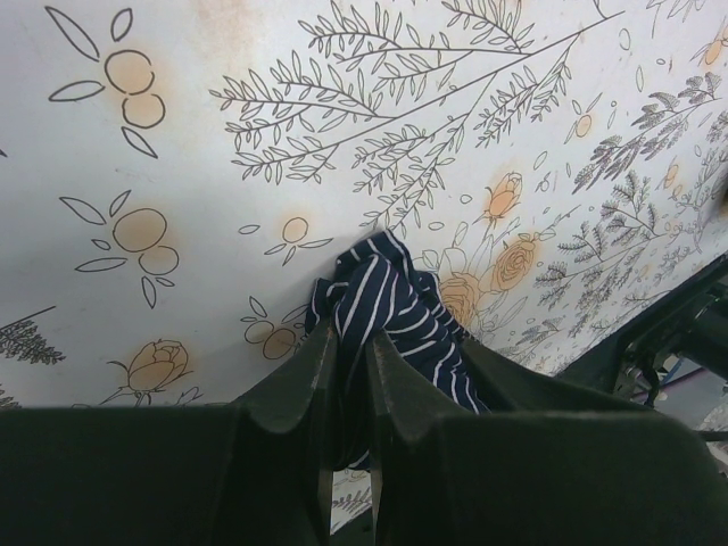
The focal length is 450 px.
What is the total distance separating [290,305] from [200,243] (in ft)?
0.125

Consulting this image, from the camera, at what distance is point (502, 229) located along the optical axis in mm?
188

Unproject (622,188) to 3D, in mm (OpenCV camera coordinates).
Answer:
(135, -45, 223)

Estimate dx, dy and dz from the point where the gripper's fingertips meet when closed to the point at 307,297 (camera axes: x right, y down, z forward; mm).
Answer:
(-15, -11, 1)

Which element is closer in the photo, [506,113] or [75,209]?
[75,209]

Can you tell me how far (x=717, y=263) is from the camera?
357 mm

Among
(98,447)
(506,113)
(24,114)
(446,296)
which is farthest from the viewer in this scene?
(446,296)

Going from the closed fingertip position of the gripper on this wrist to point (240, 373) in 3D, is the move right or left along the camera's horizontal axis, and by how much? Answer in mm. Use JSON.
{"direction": "left", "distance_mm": 37}

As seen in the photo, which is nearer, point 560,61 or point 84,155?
point 84,155

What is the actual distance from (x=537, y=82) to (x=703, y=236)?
23.9 centimetres

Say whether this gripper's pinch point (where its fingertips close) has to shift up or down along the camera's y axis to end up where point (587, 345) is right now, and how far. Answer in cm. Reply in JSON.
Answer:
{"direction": "down", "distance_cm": 2.7}

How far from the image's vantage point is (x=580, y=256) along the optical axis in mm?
233

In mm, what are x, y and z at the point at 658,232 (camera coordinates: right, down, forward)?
(185, -27, 269)

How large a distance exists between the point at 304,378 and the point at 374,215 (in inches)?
2.79

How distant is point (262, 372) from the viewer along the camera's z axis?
0.510ft

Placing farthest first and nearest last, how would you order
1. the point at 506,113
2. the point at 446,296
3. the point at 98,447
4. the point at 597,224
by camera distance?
the point at 597,224, the point at 446,296, the point at 506,113, the point at 98,447

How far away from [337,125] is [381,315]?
0.057 m

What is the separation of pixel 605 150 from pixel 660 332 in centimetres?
21.2

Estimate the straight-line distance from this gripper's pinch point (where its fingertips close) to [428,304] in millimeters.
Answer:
32

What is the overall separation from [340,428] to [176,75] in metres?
0.101

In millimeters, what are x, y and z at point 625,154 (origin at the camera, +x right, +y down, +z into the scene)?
(128, -58, 210)

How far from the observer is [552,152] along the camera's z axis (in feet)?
0.595

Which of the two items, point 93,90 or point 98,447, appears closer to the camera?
point 98,447

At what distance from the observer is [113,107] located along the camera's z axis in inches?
3.79

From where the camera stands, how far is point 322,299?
0.488 feet

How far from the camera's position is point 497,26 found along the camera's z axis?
13.8cm

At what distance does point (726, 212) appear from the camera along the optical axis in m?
0.311
